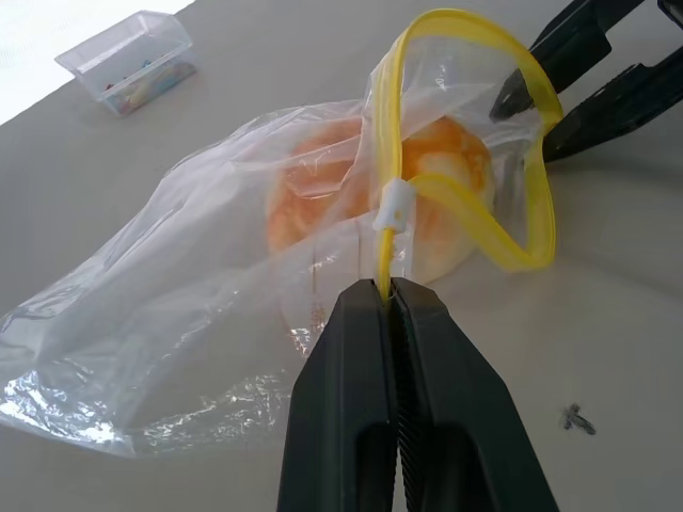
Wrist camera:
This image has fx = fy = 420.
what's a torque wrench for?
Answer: It tightens a fastener to a set torque.
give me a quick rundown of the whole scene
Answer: A clear bag with a yellow zip strip and a white slider lies on a grey surface, with a round orange and pale bun-like item in it. Dark gripper jaws hold the strip near the slider, and another dark gripper is at the upper right. A small clear box with colourful bits inside sits at the upper left.
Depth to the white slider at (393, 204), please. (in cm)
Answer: 9.7 cm or so.
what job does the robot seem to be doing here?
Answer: It seems to be handling the zip on a clear bag, either opening or closing it.
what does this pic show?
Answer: Dark gripper jaws pinching the yellow zip strip of a clear plastic bag that has a round orange and pale item in it.
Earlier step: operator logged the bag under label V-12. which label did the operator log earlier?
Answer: The logged label was V-12.
